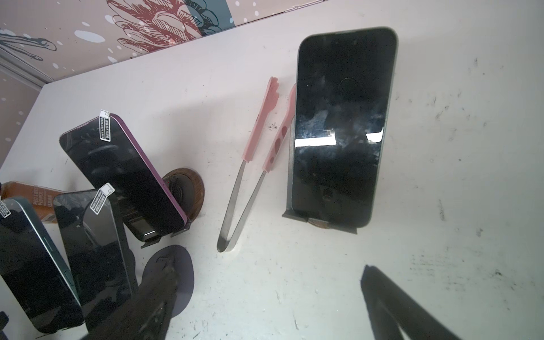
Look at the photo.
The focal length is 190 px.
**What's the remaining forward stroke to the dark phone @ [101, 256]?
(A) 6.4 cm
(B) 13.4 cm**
A

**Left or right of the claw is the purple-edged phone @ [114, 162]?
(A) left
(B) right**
A

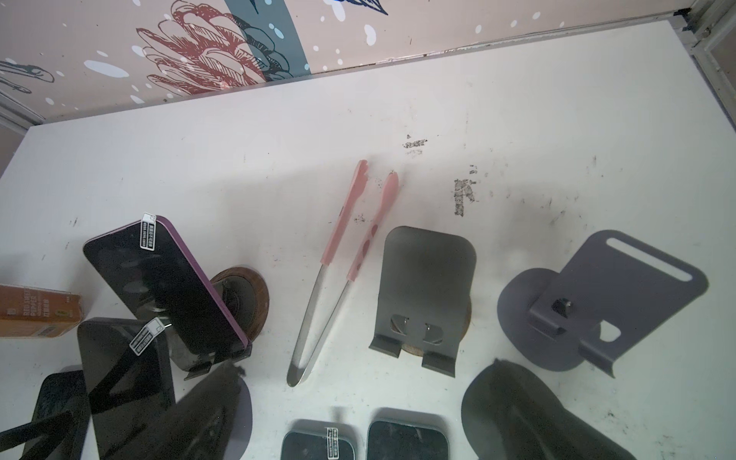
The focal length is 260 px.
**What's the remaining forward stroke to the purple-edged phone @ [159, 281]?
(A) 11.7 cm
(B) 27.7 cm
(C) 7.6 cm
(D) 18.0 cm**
A

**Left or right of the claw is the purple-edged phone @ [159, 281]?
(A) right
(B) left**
B

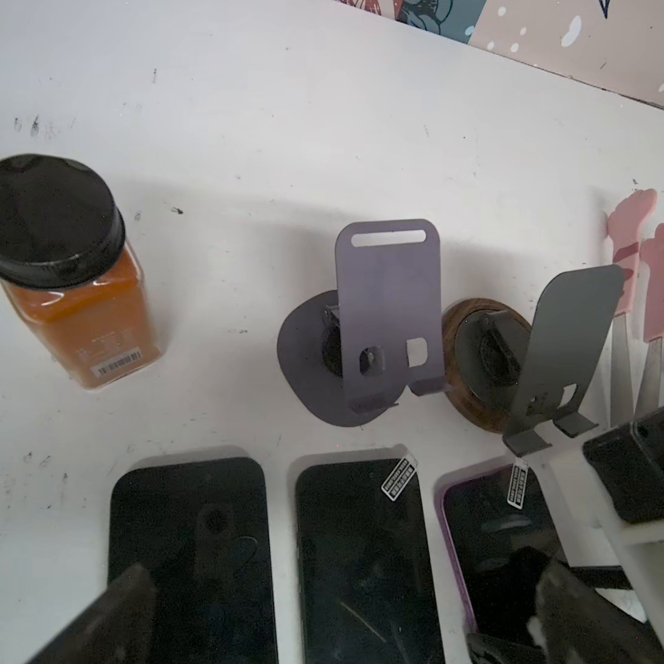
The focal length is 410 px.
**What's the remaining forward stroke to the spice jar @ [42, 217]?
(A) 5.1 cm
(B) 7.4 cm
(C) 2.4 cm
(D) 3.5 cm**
B

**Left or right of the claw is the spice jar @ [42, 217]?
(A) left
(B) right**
A

